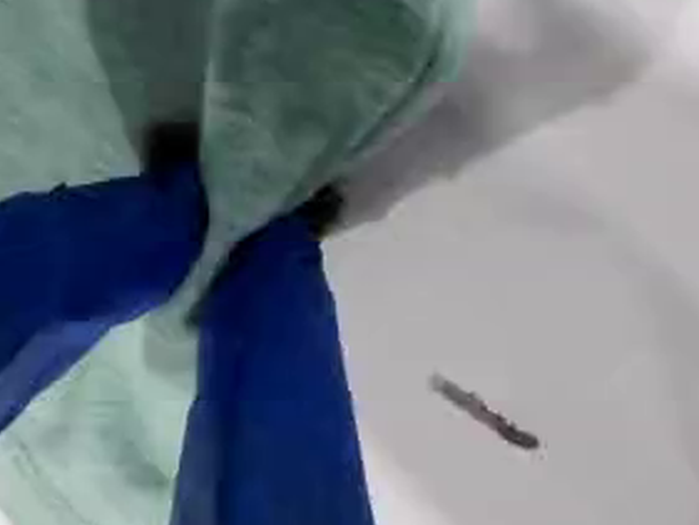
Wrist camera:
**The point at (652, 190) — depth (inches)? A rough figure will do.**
Approximately 6 inches.

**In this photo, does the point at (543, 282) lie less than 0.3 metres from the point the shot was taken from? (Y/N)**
Y

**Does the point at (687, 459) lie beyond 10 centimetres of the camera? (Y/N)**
Y

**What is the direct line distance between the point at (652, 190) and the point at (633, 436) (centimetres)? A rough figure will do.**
Approximately 4 centimetres.

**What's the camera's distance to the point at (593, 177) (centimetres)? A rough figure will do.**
17 centimetres from the camera.

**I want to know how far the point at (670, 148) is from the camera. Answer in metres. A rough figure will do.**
I'd say 0.16 metres.

